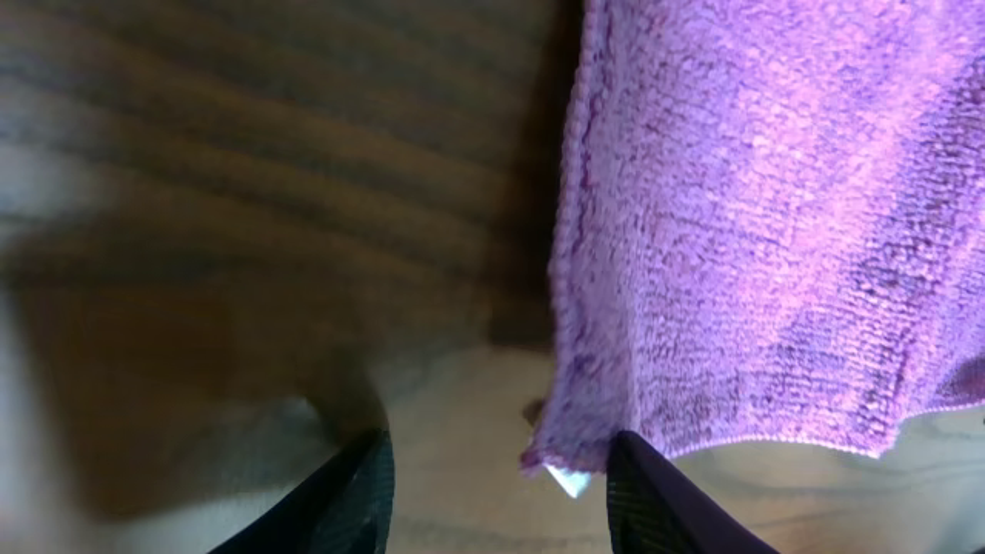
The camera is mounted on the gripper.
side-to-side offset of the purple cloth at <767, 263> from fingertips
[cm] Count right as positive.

7.1

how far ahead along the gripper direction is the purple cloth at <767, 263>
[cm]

4.7

